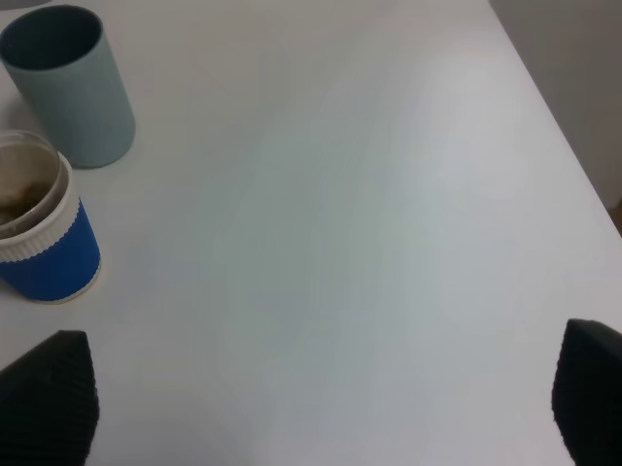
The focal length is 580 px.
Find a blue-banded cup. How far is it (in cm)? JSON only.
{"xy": [44, 242], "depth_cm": 32.7}
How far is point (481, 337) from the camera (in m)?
0.360
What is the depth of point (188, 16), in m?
0.582
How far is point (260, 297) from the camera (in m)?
0.382
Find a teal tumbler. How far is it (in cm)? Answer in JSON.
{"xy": [71, 89], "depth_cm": 39.0}
